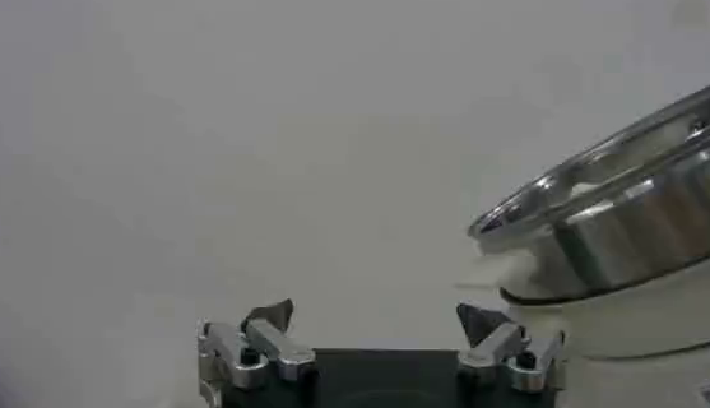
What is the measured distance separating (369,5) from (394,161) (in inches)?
9.79

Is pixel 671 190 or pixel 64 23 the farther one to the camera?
pixel 64 23

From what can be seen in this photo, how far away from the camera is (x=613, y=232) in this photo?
0.288 m

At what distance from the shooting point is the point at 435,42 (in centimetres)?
68.0

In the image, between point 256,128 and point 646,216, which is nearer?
point 646,216

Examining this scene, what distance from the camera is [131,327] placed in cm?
61.7

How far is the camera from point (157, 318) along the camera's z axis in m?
0.620

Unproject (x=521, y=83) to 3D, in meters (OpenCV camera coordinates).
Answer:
(0.278, -0.200, 0.697)

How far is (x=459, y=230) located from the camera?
672mm

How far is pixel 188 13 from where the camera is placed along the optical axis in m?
0.622

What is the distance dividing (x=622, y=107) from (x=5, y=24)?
963 mm

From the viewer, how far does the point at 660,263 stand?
0.915ft

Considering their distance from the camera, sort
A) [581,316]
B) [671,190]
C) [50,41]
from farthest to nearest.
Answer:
[50,41] > [581,316] > [671,190]

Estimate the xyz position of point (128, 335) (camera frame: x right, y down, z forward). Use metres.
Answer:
(-0.335, 0.195, 0.617)

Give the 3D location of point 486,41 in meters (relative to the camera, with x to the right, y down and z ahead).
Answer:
(0.217, -0.269, 0.694)

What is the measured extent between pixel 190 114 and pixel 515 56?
529 millimetres

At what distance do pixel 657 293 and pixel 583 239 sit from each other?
2.30 inches

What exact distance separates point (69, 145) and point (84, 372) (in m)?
0.333

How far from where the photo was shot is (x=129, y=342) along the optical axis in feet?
2.023

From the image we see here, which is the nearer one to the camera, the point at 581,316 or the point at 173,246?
the point at 581,316

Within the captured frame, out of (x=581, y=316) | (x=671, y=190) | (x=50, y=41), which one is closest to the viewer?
(x=671, y=190)

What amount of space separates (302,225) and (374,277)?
13.7 centimetres

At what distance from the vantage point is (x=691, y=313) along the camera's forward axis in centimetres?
28.0
